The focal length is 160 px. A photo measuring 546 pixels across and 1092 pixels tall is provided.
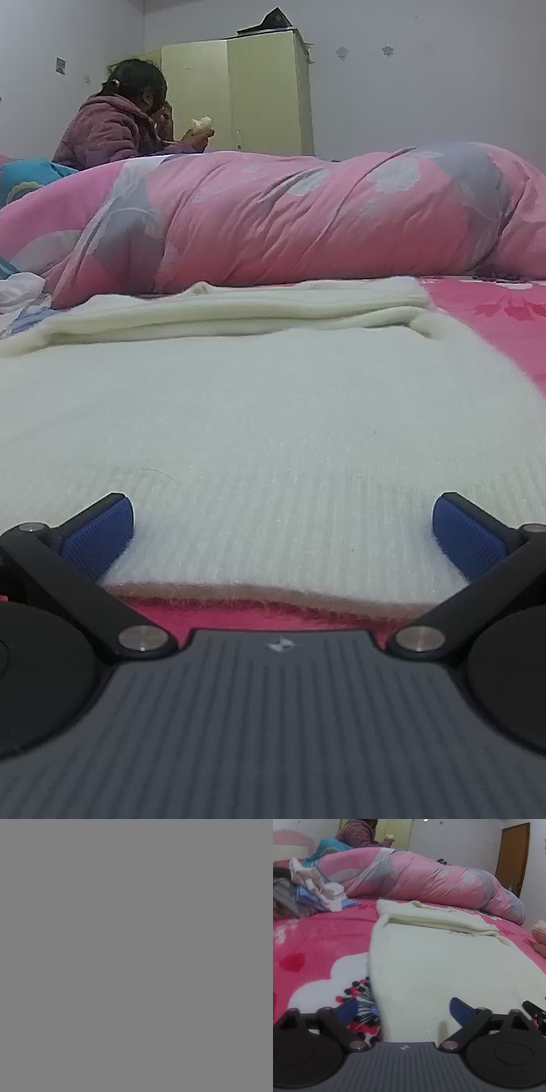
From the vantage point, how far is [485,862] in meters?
2.19

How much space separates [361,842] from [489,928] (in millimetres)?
885

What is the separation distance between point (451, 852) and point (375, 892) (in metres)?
2.23

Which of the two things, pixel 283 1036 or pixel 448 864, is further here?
pixel 448 864

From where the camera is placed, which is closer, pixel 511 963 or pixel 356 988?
pixel 356 988

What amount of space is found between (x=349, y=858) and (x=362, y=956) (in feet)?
1.93

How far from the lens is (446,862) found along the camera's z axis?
220.1 cm

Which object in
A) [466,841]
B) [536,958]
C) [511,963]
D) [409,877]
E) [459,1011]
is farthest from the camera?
[466,841]

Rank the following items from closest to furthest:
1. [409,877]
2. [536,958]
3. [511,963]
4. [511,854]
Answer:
1. [511,963]
2. [536,958]
3. [409,877]
4. [511,854]

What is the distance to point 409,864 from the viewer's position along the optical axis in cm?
65.5

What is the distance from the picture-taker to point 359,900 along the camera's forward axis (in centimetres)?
64.7

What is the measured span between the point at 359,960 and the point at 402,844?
223.9 cm

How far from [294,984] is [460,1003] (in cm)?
20.5

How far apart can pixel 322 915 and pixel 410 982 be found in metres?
0.38

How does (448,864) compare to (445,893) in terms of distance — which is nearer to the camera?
(445,893)

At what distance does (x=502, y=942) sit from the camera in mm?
457

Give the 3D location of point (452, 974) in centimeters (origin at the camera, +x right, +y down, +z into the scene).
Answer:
(6.9, 3.0, 24.5)

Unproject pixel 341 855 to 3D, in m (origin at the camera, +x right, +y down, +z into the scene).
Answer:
(-0.308, -0.474, 0.573)

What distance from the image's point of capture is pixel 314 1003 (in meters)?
0.16

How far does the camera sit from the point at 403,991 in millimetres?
193

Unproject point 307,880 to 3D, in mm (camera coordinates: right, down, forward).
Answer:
(-312, -239, 370)

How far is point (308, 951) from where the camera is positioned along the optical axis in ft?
0.78

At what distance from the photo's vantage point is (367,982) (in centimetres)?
20.7
